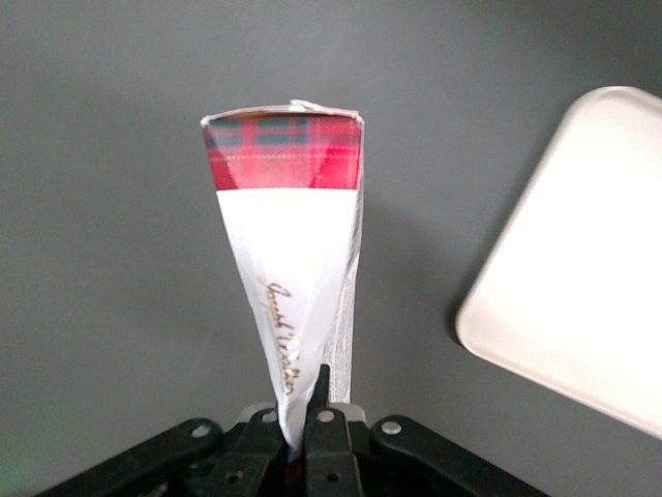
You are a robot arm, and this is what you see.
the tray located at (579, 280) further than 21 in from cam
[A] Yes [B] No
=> B
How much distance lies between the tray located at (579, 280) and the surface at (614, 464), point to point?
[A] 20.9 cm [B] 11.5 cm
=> A
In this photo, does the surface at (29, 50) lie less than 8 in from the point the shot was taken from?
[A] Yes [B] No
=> B
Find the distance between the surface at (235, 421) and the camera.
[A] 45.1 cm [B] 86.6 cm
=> A
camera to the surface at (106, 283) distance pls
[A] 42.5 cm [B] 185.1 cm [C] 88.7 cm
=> A
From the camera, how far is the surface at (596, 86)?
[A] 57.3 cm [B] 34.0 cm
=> B
